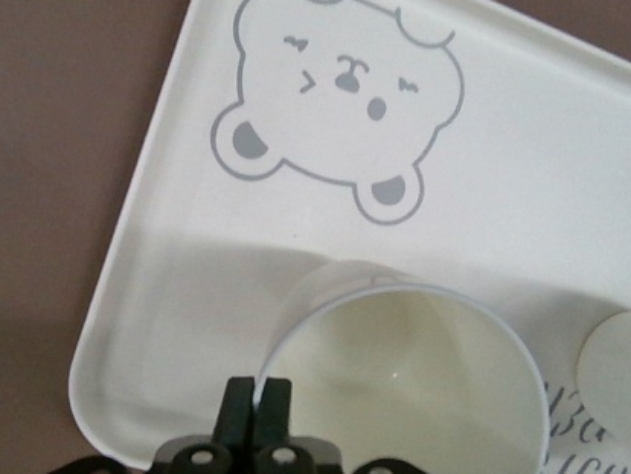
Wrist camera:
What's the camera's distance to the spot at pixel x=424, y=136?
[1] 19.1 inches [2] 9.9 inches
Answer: 2
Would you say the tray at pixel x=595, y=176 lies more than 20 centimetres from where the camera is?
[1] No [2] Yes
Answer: 2
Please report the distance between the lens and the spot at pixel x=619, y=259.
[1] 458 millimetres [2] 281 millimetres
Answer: 2
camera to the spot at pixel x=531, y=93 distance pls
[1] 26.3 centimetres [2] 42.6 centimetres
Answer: 1
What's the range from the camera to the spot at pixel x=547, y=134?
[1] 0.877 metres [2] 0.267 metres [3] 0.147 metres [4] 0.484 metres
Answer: 2
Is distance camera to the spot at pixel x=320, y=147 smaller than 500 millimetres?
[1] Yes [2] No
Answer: 1
